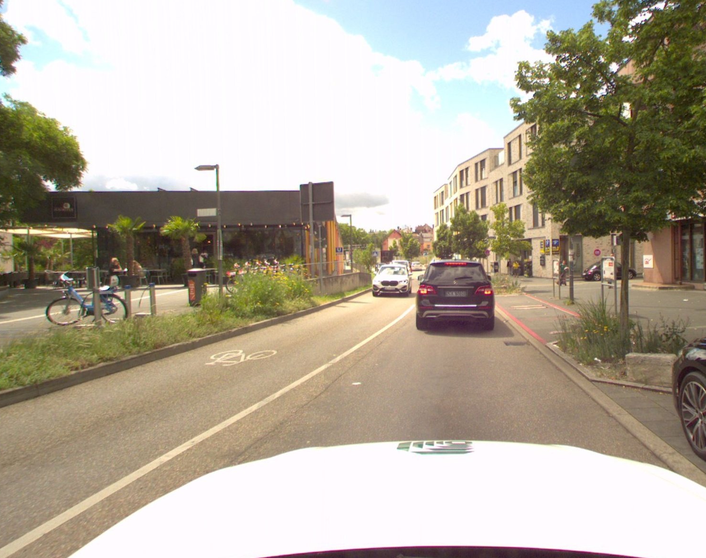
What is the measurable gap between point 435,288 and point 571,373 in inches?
185

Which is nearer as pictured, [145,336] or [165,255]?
[145,336]

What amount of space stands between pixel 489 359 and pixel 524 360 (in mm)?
591

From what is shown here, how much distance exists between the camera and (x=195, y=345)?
9532 millimetres

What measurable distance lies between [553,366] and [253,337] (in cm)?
650

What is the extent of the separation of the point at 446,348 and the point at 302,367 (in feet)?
9.38

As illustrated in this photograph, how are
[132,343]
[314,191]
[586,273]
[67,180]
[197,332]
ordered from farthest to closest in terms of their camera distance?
[586,273]
[314,191]
[67,180]
[197,332]
[132,343]

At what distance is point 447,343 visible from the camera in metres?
9.13

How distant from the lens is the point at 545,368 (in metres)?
6.77

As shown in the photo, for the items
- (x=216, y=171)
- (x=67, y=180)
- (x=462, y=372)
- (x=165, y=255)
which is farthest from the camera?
(x=165, y=255)

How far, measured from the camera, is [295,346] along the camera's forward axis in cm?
942

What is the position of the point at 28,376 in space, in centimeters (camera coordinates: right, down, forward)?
(-398, 120, 661)

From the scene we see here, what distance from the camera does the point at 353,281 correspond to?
2700 cm

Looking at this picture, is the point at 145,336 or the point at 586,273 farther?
the point at 586,273

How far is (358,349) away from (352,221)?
822 inches

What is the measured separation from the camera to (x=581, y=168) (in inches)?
263

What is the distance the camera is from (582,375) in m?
5.95

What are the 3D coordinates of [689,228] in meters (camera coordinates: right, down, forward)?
(14.40, -2.11, 17.61)

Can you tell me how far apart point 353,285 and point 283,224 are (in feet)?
17.1

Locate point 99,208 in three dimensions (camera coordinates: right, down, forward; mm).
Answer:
(-11324, -3221, 23346)

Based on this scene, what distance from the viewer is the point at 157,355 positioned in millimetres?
8481

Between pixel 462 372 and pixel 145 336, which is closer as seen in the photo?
pixel 462 372

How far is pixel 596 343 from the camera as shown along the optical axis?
6740 mm
